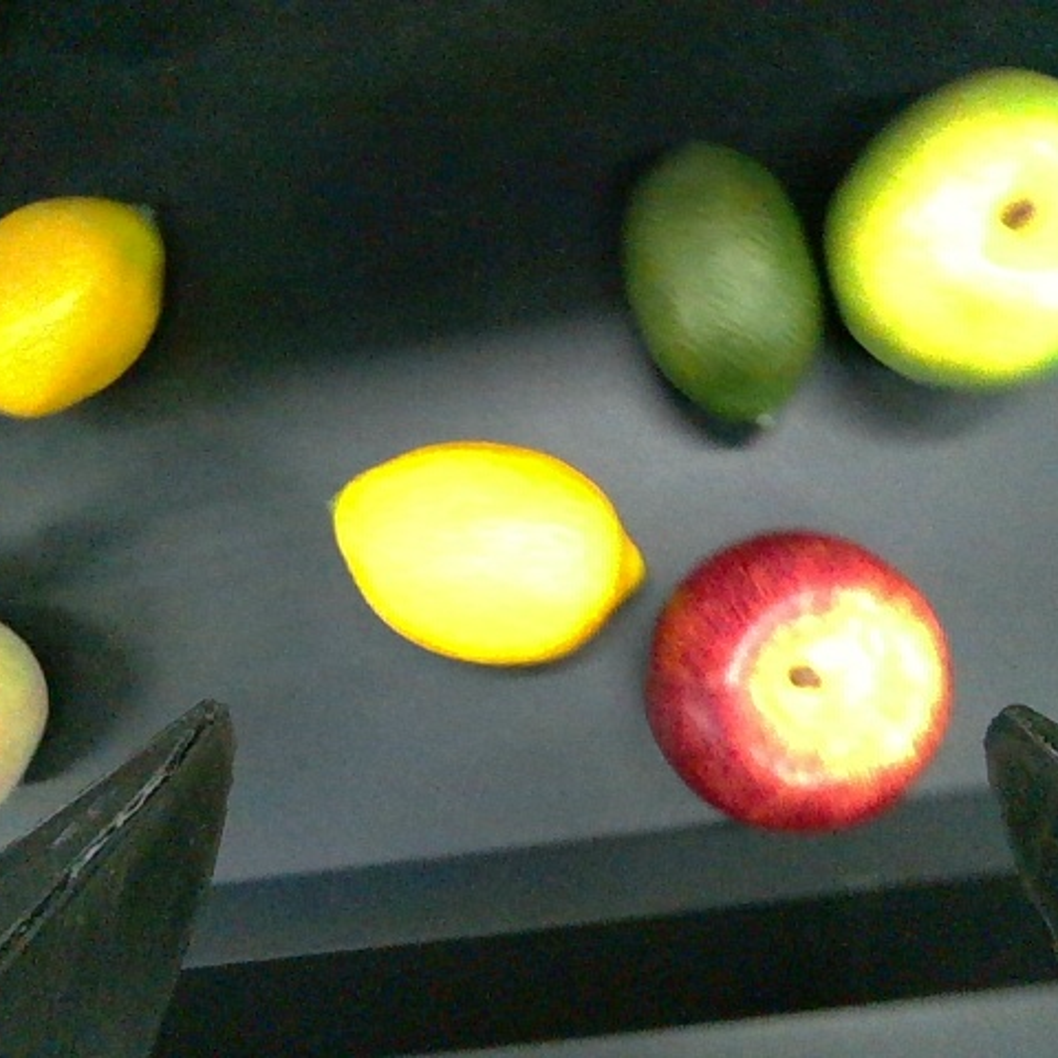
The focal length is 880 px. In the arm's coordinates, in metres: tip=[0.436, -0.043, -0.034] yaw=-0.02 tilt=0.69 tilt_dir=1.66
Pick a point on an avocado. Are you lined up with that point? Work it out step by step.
Avocado: at (719, 278)
Where the gripper would land if lowered straight down: (606, 704)
Error right in the image ≈ 0.032 m
Error up in the image ≈ 0.119 m
Image right, in the arm's axes = (cos(yaw), sin(yaw)) = (cos(-0.02), sin(-0.02)) = (1.000, -0.020)
Image up, in the arm's axes = (-sin(yaw), cos(yaw)) = (0.020, 1.000)
Move = error right × image right + error up × image up = 0.032 × (1.000, -0.020) + 0.119 × (0.020, 1.000) = (0.034, 0.118) m
Target = tip + move = (0.436, -0.043) + (0.034, 0.118) = (0.470, 0.075) m
Length of the move = √(0.034² + 0.118²) = 0.123 m
Lined up (within 0.02 m)? 0.123 ≥ 0.02, so no
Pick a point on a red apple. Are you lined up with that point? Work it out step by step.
Red apple: at (801, 677)
Where the gripper would land if lowered straight down: (606, 704)
Error right in the image ≈ 0.049 m
Error up in the image ≈ 0.009 m
Image right, in the arm's axes = (cos(yaw), sin(yaw)) = (cos(-0.02), sin(-0.02)) = (1.000, -0.020)
Image up, in the arm's axes = (-sin(yaw), cos(yaw)) = (0.020, 1.000)
Move = error right × image right + error up × image up = 0.049 × (1.000, -0.020) + 0.009 × (0.020, 1.000) = (0.049, 0.008) m
Target = tip + move = (0.436, -0.043) + (0.049, 0.008) = (0.485, -0.035) m
Length of the move = √(0.049² + 0.008²) = 0.050 m
Lined up (within 0.02 m)? 0.050 ≥ 0.02, so no
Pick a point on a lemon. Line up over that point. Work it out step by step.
Lemon: at (483, 554)
Where the gripper would land if lowered straight down: (606, 704)
Error right in the image ≈ -0.035 m
Error up in the image ≈ 0.042 m
Image right, in the arm's axes = (cos(yaw), sin(yaw)) = (cos(-0.02), sin(-0.02)) = (1.000, -0.020)
Image up, in the arm's axes = (-sin(yaw), cos(yaw)) = (0.020, 1.000)
Move = error right × image right + error up × image up = -0.035 × (1.000, -0.020) + 0.042 × (0.020, 1.000) = (-0.034, 0.043) m
Target = tip + move = (0.436, -0.043) + (-0.034, 0.043) = (0.402, 0.000) m
Length of the move = √((-0.034)² + 0.043²) = 0.055 m
Lined up before moving (within 0.02 m)? 0.055 ≥ 0.02, so no
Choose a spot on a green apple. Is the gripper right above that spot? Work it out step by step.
Green apple: at (995, 221)
Where the gripper would land if lowered straight down: (606, 704)
Error right in the image ≈ 0.100 m
Error up in the image ≈ 0.124 m
Image right, in the arm's axes = (cos(yaw), sin(yaw)) = (cos(-0.02), sin(-0.02)) = (1.000, -0.020)
Image up, in the arm's axes = (-sin(yaw), cos(yaw)) = (0.020, 1.000)
Move = error right × image right + error up × image up = 0.100 × (1.000, -0.020) + 0.124 × (0.020, 1.000) = (0.102, 0.122) m
Target = tip + move = (0.436, -0.043) + (0.102, 0.122) = (0.538, 0.079) m
Length of the move = √(0.102² + 0.122²) = 0.159 m
Lined up (within 0.02 m)? 0.159 ≥ 0.02, so no
